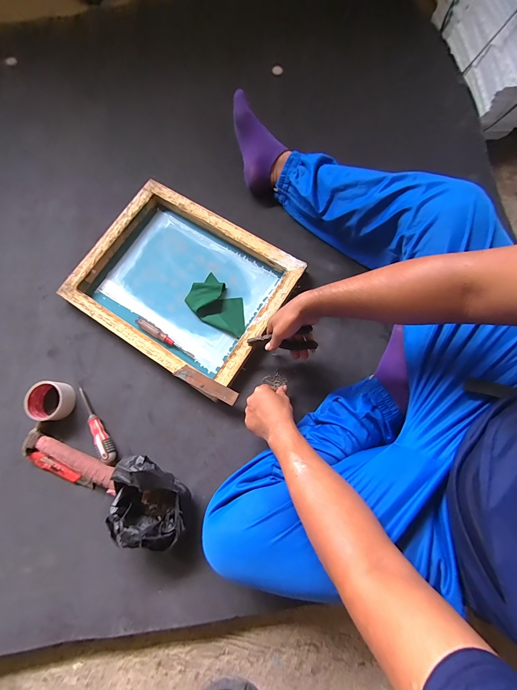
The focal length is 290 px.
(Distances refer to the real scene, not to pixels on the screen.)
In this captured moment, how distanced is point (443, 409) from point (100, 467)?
662 millimetres

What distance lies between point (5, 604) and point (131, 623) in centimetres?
25.1

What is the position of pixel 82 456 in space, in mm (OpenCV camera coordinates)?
(-375, 236, 626)

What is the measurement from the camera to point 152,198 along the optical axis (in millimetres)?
743

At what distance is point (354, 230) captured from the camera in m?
0.635

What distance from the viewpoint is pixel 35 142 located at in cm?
79.4

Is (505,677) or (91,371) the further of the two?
(91,371)

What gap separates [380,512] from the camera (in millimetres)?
426

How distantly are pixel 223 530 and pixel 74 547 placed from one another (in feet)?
1.275

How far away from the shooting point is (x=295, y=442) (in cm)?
48.7

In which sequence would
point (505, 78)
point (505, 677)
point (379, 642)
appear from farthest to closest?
1. point (505, 78)
2. point (379, 642)
3. point (505, 677)

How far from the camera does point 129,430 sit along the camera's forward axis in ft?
2.143

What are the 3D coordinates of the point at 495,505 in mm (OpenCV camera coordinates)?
(248, 168, 307)

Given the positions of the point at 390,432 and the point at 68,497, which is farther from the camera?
the point at 68,497

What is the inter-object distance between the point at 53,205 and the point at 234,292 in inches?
21.61

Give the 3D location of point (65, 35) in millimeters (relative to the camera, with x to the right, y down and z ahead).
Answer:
(-610, -979, 930)

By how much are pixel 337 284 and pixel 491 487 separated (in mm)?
321

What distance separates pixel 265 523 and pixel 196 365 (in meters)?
0.355

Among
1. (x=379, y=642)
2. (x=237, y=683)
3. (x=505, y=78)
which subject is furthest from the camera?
(x=505, y=78)

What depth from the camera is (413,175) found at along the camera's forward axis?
551 millimetres

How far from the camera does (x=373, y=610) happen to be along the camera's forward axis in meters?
0.297

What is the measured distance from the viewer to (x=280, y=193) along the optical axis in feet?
2.362

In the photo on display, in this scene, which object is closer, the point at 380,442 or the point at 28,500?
the point at 380,442
